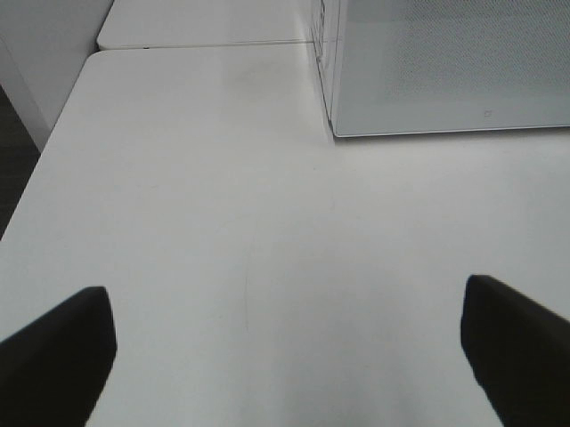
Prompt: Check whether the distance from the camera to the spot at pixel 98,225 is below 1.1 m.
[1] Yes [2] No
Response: [1] Yes

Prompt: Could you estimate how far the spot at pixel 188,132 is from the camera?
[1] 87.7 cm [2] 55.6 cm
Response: [2] 55.6 cm

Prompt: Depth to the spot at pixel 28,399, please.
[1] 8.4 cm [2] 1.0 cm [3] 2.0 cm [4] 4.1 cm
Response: [1] 8.4 cm

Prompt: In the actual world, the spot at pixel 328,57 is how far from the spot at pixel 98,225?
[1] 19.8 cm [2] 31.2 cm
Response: [2] 31.2 cm

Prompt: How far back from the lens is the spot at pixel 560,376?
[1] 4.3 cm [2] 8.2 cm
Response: [2] 8.2 cm

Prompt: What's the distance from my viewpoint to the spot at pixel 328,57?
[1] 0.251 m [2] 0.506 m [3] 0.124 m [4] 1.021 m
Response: [2] 0.506 m

